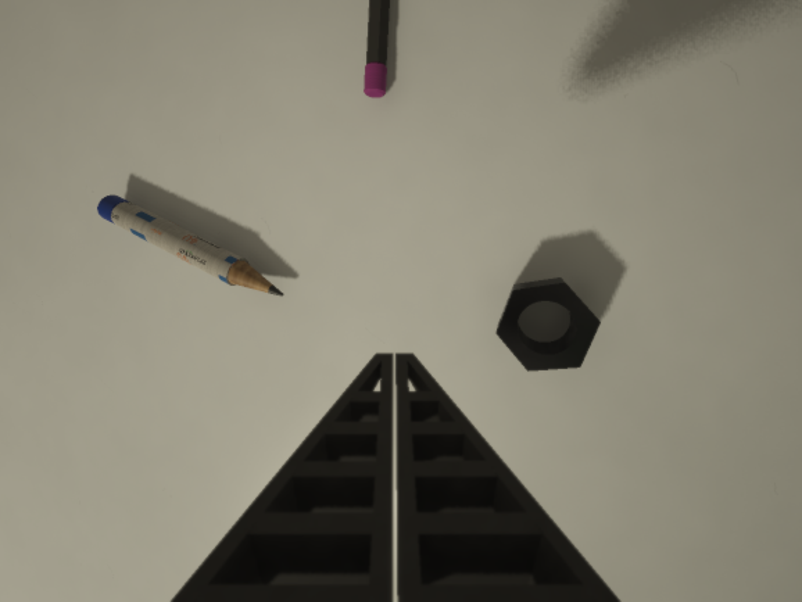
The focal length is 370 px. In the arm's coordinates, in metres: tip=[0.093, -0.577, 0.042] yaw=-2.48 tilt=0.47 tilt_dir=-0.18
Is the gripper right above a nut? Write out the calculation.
Nut: at (558, 348)
Spot straight below the gripper: (449, 304)
Offset right in the image ≈ 0.045 m
Offset up in the image ≈ -0.012 m
Image right, in the arm's axes = (cos(yaw), sin(yaw)) = (cos(-2.48), sin(-2.48)) = (-0.789, -0.614)
Image up, in the arm's axes = (-sin(yaw), cos(yaw)) = (0.614, -0.789)
Move = offset right * image right + offset up * image up = 0.045 * (-0.789, -0.614) + (-0.012) * (0.614, -0.789) = (-0.043, -0.018) m
New position = tip + move = (0.093, -0.577) + (-0.043, -0.018) = (0.050, -0.595) m
Length of the move = sqrt((-0.043)^2 + (-0.018)^2) = 0.047 m
Lined up (within 0.02 m)? 0.047 >= 0.02, so no
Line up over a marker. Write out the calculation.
Marker: at (183, 244)
Spot straight below the gripper: (449, 304)
Offset right in the image ≈ -0.138 m
Offset up in the image ≈ 0.026 m
Image right, in the arm's axes = (cos(yaw), sin(yaw)) = (cos(-2.48), sin(-2.48)) = (-0.789, -0.614)
Image up, in the arm's axes = (-sin(yaw), cos(yaw)) = (0.614, -0.789)
Move = offset right * image right + offset up * image up = -0.138 * (-0.789, -0.614) + 0.026 * (0.614, -0.789) = (0.125, 0.064) m
New position = tip + move = (0.093, -0.577) + (0.125, 0.064) = (0.218, -0.513) m
Length of the move = sqrt(0.125^2 + 0.064^2) = 0.140 m
Lined up to begin with (within 0.02 m)? 0.140 >= 0.02, so no
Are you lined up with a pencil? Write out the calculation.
Pencil: at (378, 17)
Spot straight below the gripper: (449, 304)
Offset right in the image ≈ -0.030 m
Offset up in the image ≈ 0.123 m
Image right, in the arm's axes = (cos(yaw), sin(yaw)) = (cos(-2.48), sin(-2.48)) = (-0.789, -0.614)
Image up, in the arm's axes = (-sin(yaw), cos(yaw)) = (0.614, -0.789)
Move = offset right * image right + offset up * image up = -0.030 * (-0.789, -0.614) + 0.123 * (0.614, -0.789) = (0.099, -0.079) m
New position = tip + move = (0.093, -0.577) + (0.099, -0.079) = (0.192, -0.656) m
Length of the move = sqrt(0.099^2 + (-0.079)^2) = 0.127 m
Lined up (within 0.02 m)? 0.127 >= 0.02, so no
